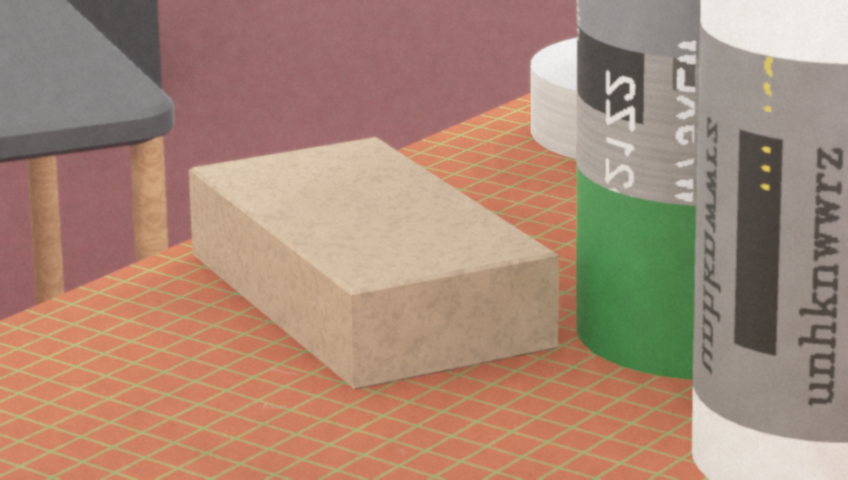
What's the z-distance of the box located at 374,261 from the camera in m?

0.623m

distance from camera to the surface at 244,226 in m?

0.658m

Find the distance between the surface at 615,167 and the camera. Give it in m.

0.612m

